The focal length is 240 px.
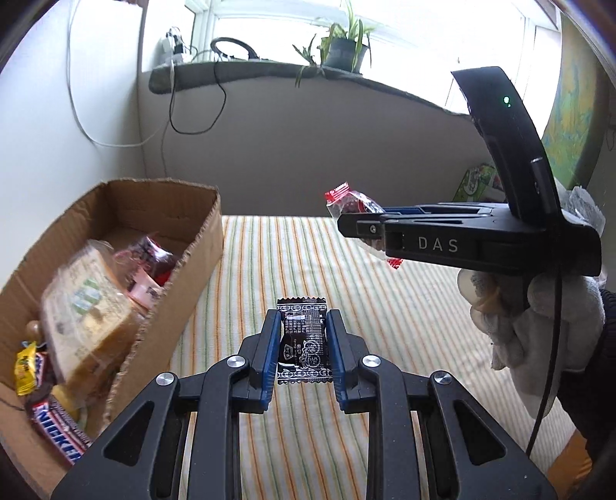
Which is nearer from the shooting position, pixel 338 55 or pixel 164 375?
pixel 164 375

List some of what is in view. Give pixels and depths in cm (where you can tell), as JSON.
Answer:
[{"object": "small yellow wrapper", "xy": [27, 369]}, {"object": "large wrapped pale sandwich-like pack", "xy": [87, 307]}, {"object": "cardboard box", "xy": [126, 247]}, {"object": "striped cloth", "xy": [268, 270], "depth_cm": 21.9}, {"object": "small black candy packet", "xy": [302, 340], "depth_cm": 11.1}, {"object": "potted plant", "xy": [347, 42]}]

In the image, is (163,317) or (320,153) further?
(320,153)

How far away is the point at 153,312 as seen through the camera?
99mm

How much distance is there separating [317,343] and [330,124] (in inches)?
23.45

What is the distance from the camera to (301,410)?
0.13 m

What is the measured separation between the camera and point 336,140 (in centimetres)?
59.3

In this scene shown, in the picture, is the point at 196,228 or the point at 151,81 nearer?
the point at 196,228

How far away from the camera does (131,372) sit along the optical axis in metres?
0.08

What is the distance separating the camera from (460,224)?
88mm

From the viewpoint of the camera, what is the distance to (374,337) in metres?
0.18

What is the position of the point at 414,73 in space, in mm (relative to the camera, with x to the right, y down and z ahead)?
(703, -1164, 1054)

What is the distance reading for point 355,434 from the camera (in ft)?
0.40

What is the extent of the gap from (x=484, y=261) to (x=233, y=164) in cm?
62.8

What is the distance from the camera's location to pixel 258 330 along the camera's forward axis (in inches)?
6.82

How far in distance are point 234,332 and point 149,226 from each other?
0.506ft

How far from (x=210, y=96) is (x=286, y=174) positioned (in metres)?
0.31

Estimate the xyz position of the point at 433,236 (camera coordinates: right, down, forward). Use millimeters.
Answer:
(59, -9, 96)
